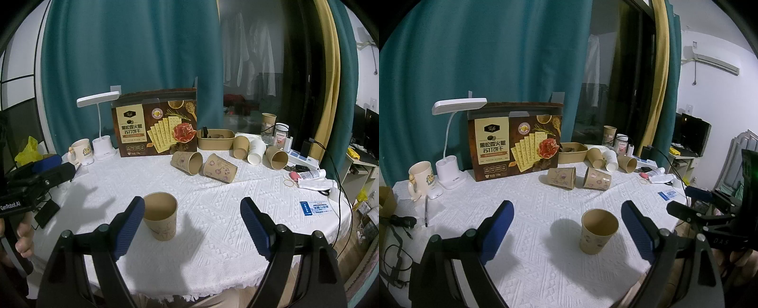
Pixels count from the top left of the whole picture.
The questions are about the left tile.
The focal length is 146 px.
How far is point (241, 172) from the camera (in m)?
0.47
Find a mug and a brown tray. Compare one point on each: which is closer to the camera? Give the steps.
Mug: at (81, 148), depth ≈ 51.4 cm
Brown tray: at (215, 140), depth ≈ 58.8 cm
Depths: 51.4 < 58.8
Answer: mug
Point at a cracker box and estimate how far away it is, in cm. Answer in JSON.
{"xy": [155, 123], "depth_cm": 52.3}
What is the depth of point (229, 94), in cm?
115.1
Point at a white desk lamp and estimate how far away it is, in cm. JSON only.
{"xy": [103, 146], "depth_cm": 57.6}
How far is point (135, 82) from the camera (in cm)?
53.8
